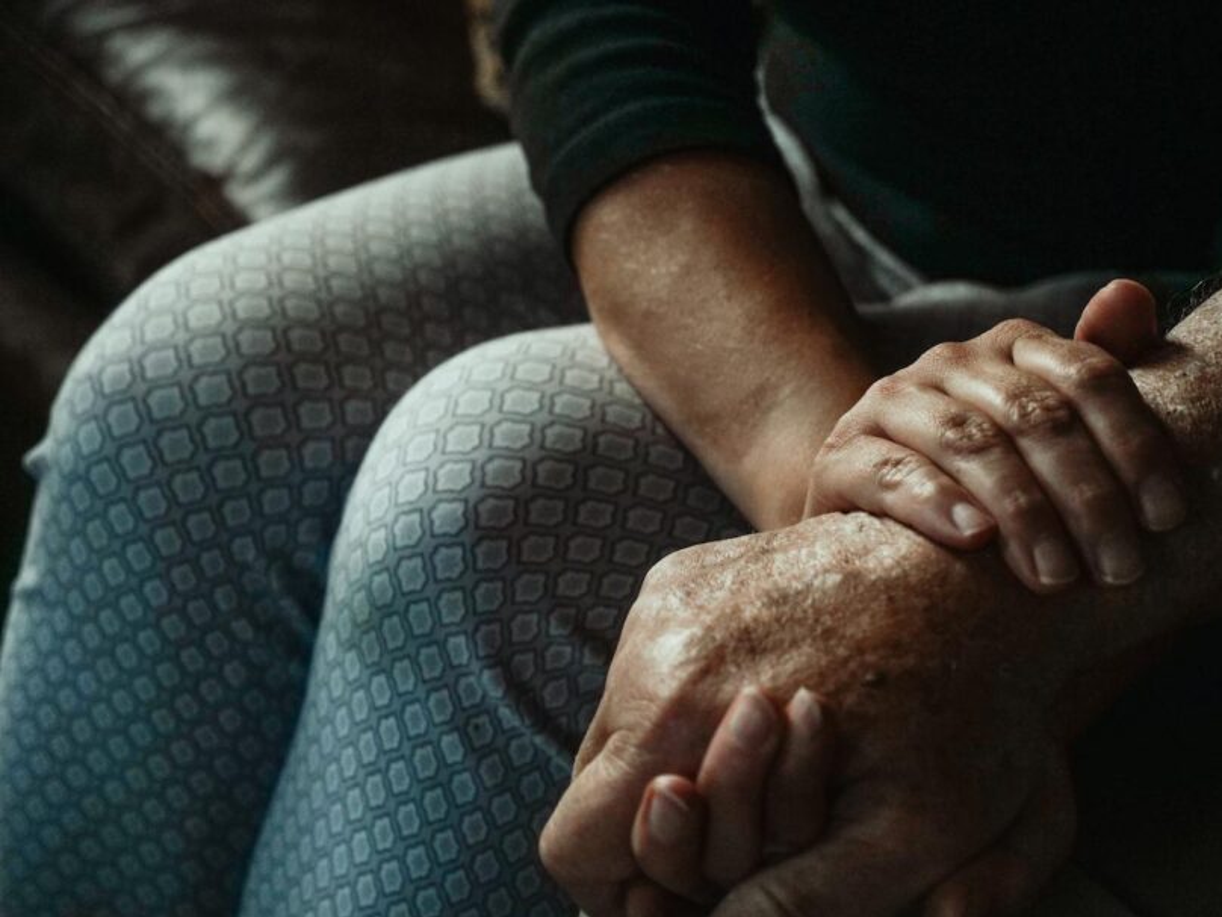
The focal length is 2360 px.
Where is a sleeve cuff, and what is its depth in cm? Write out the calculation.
Pixel: (640, 147)
Opposite edges: (540, 191), (755, 117)
Size in the image = √((755 − 540)² + (191 − 117)²) = 227 px
Actual size ≈ 7.5 cm
Distance from the camera = focal length × actual size / size in the image = 2360 × 7.5 / 227 = 78.0 cm
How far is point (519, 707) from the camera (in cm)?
72.5
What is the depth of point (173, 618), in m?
0.808
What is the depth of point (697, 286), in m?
0.756
